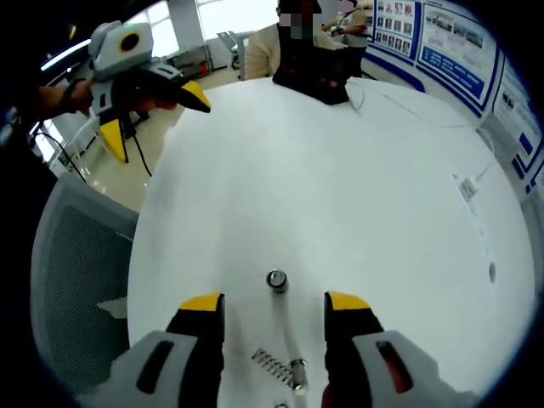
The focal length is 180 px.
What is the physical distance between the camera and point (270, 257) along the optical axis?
0.18 meters

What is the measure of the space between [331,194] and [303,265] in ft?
0.32

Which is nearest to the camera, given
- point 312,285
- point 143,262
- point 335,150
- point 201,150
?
point 312,285

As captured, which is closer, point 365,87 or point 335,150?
point 335,150

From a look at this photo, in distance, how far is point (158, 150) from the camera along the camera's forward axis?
5.437ft

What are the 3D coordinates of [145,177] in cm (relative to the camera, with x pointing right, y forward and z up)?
(-131.3, 144.9, 34.1)

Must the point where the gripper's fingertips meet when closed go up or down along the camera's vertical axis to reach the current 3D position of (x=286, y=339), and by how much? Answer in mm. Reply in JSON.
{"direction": "down", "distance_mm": 62}

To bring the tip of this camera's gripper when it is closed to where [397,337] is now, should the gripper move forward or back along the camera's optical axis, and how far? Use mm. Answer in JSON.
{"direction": "back", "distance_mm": 78}

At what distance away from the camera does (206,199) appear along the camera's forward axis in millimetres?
230

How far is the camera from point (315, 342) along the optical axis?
0.14 meters

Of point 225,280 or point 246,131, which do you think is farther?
point 246,131

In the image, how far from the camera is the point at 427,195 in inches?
8.01

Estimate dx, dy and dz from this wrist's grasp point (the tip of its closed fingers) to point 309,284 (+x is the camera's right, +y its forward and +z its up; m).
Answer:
(0.031, 0.041, -0.012)

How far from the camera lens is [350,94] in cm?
37.2

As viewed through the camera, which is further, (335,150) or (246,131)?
(246,131)

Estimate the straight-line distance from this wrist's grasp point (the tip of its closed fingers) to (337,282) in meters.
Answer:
0.07

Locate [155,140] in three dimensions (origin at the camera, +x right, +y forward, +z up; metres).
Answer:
(-1.513, 1.778, 0.892)

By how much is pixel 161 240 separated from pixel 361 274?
247 millimetres

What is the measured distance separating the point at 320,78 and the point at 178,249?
17.70 inches

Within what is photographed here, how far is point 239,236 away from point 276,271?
0.09 metres

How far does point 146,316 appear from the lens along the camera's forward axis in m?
0.15

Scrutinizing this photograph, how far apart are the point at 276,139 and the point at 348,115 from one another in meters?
0.17

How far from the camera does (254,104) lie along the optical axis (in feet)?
1.18

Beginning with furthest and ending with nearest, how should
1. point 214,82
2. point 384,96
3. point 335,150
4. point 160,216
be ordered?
1. point 214,82
2. point 384,96
3. point 335,150
4. point 160,216

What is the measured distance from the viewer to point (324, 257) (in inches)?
7.07

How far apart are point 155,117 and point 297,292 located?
3.32 m

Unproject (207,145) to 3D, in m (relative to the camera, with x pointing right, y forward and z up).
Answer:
(-0.121, 0.292, 0.117)
